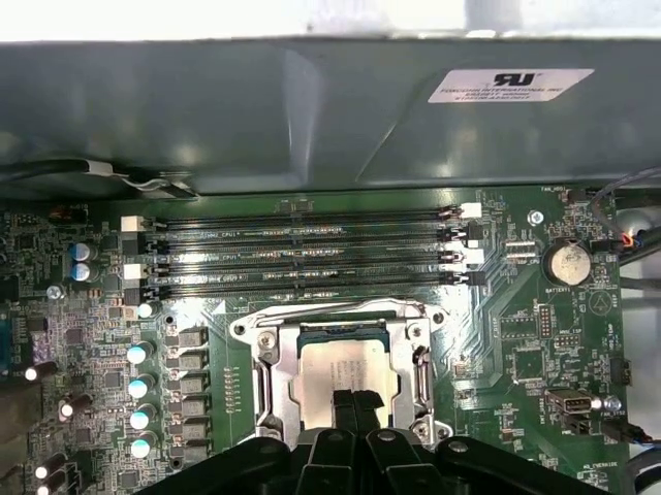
Q1. How far does the spot at column 31, row 397 lie from the point of view of this shot?
A1. 17.7 cm

Q2. Which one is more in the foreground, the spot at column 579, row 150 or the spot at column 359, row 267?
A2. The spot at column 579, row 150

Q3. What distance is the spot at column 577, row 249 from the camera at?
A3. 19.8 cm

Q4. Give me the depth of the spot at column 56, row 444.
A4. 18.3 cm

